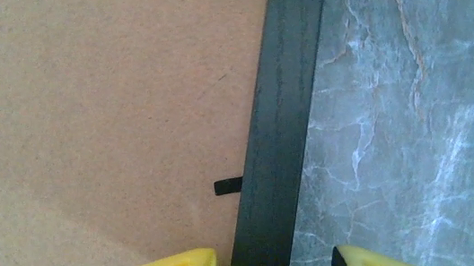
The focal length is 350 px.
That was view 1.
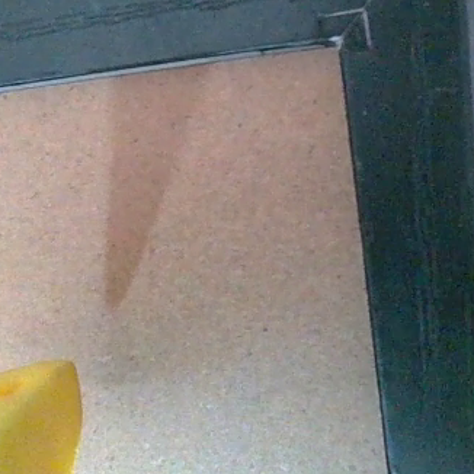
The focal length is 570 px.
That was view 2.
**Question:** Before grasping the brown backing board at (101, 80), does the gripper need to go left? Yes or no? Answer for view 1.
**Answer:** yes

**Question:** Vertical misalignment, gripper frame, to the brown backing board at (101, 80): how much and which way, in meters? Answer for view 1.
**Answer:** up 0.031

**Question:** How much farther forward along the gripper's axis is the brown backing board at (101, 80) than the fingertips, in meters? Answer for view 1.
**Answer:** 0.064

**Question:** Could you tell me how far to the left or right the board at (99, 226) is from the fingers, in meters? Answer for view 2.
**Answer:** left 0.033

